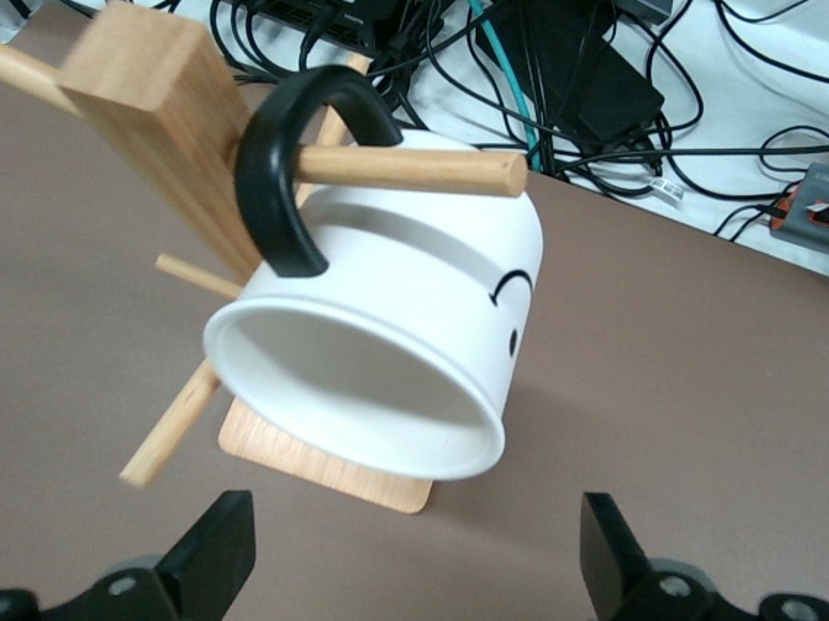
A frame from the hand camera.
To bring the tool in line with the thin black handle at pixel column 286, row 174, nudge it left.
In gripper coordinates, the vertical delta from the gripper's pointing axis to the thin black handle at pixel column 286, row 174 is 4 inches up.
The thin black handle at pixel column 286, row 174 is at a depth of 5 inches.
